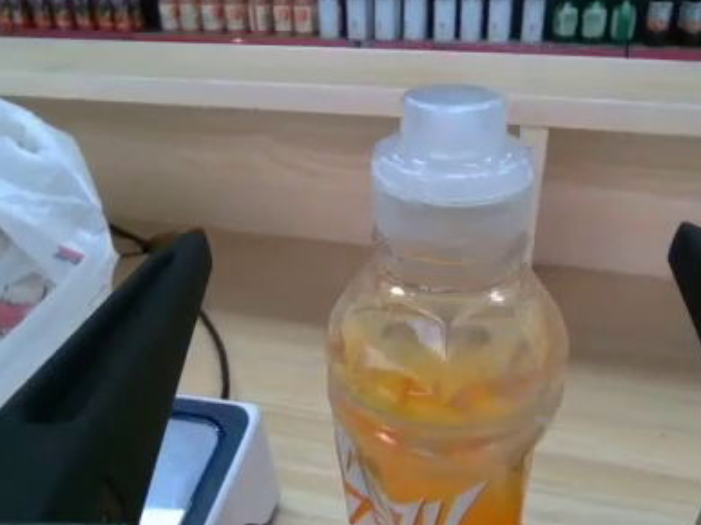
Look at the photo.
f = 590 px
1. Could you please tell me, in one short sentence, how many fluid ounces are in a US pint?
There are 16 US fluid ounces in a US pint.
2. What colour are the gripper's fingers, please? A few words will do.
Black
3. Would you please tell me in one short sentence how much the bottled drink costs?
I can't tell the drink's price from the photo.
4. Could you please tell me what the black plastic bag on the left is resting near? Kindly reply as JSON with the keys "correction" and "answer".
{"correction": "The plastic bag on the left is white, not black.", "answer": "It is near a white device with a dark panel on top."}
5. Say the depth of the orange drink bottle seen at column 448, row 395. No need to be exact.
5 inches
